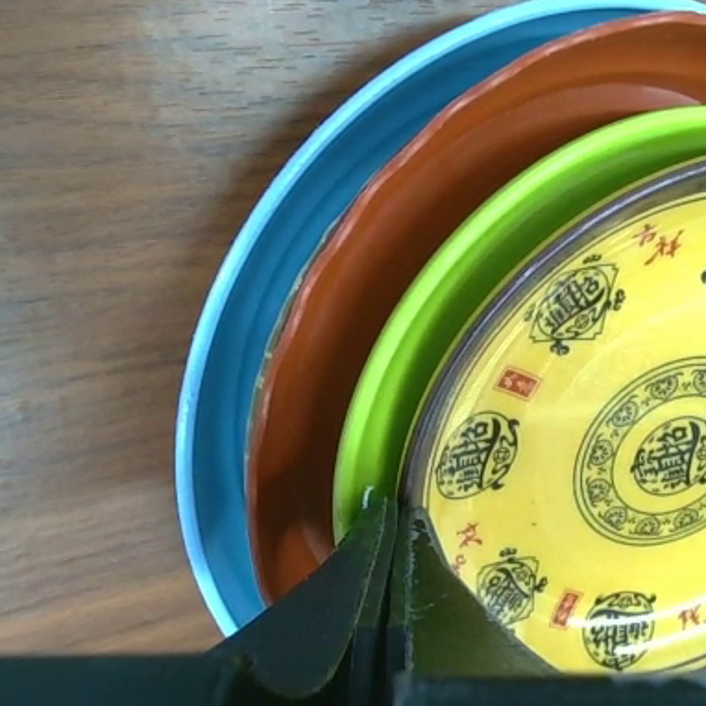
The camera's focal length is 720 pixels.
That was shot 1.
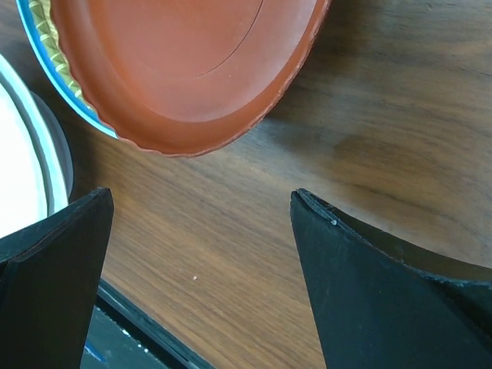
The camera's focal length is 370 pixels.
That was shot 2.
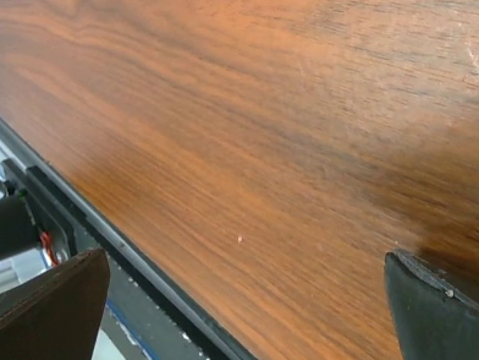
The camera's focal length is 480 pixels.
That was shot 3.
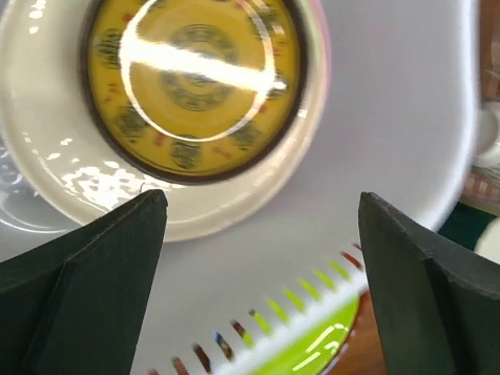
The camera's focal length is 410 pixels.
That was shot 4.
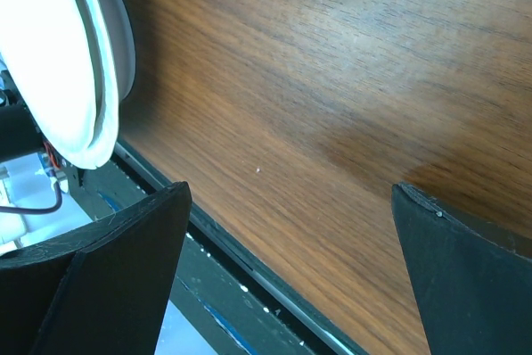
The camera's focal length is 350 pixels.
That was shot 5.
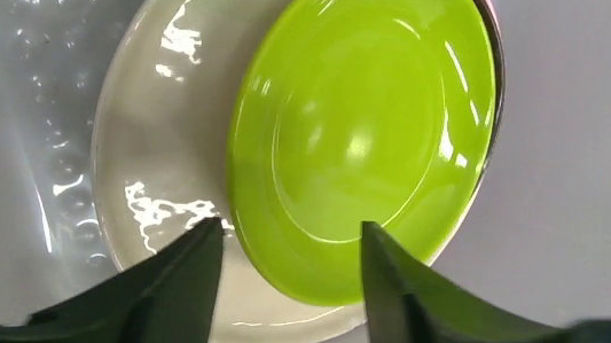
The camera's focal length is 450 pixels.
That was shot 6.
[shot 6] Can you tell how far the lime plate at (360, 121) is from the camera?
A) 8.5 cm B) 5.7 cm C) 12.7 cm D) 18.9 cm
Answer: D) 18.9 cm
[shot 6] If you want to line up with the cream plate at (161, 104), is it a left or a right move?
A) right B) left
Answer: B) left
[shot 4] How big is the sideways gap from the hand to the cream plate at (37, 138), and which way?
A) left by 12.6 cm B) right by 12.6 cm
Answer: A) left by 12.6 cm
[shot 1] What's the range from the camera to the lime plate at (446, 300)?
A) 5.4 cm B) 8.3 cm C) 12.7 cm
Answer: C) 12.7 cm
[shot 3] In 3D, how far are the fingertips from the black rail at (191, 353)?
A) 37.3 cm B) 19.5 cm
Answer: B) 19.5 cm
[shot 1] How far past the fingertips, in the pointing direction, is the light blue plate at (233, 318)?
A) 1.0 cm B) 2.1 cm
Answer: B) 2.1 cm
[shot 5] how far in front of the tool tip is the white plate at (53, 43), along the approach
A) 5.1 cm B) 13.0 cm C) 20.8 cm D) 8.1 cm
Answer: B) 13.0 cm
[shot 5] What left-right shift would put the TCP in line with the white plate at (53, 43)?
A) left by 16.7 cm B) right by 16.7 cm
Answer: A) left by 16.7 cm
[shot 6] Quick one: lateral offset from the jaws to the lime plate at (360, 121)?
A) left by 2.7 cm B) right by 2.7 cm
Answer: B) right by 2.7 cm
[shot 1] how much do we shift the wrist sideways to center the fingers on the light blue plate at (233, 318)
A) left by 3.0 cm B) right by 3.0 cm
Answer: A) left by 3.0 cm
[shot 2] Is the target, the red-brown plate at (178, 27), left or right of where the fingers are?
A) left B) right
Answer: A) left
